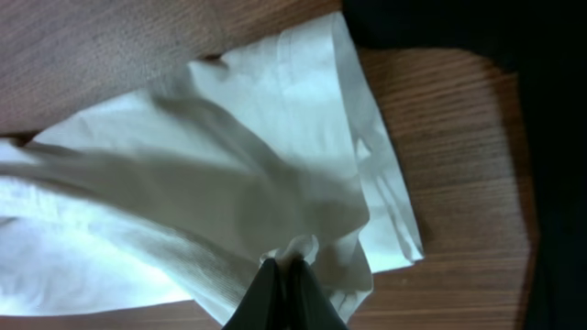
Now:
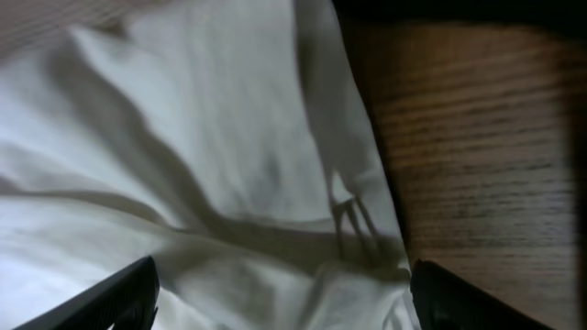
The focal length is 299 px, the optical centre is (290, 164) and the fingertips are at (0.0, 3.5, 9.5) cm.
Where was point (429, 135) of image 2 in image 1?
[415, 113]
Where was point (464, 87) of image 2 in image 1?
[433, 82]
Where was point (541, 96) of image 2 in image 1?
[478, 85]
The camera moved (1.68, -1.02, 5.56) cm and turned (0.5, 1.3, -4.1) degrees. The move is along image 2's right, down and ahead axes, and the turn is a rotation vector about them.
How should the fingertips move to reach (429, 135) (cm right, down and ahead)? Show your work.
Same point in image 1: (415, 113)
Lens distortion: small
With the camera's turn undone = (415, 113) rotated by (-0.5, -1.3, 4.1) degrees = (410, 125)
Disparity in x = 410 - 429 = -19 px
Pixels from centre = 410 - 290 = 120 px
Depth = (focal length * move right - pixels from centre * move ahead) / disparity = (299 * 1.68 - 120 * 5.56) / (-19) = (502.32 - 667.2) / (-19) = -164.88 / (-19) = 8.7 cm
Right of the camera = (x - centre x) * depth / focal length = (429 - 290) * 8.7 / 299 = 4.0 cm
Down from the camera = (y - centre y) * depth / focal length = (135 - 164) * 8.7 / 299 = -0.8 cm
From the fingertips = (right, down, depth) - fingertips = (4.0, -0.8, 8.7) - (0.0, 3.5, 9.5) = (4.0, -4.3, -0.8) cm
Is that point where the fingertips would close? no
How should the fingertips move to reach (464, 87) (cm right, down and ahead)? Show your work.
Same point in image 1: (433, 82)
Lens distortion: small
With the camera's turn undone = (433, 82) rotated by (-0.5, -1.3, 4.1) degrees = (430, 96)
Disparity in x = 430 - 464 = -34 px
Pixels from centre = 430 - 290 = 140 px
Depth = (focal length * move right - pixels from centre * move ahead) / disparity = (299 * 1.68 - 140 * 5.56) / (-34) = (502.32 - 778.4) / (-34) = -276.08 / (-34) = 8.1 cm
Right of the camera = (x - centre x) * depth / focal length = (464 - 290) * 8.1 / 299 = 4.7 cm
Down from the camera = (y - centre y) * depth / focal length = (87 - 164) * 8.1 / 299 = -2.1 cm
From the fingertips = (right, down, depth) - fingertips = (4.7, -2.1, 8.1) - (0.0, 3.5, 9.5) = (4.7, -5.6, -1.4) cm
Is that point where the fingertips would close? no
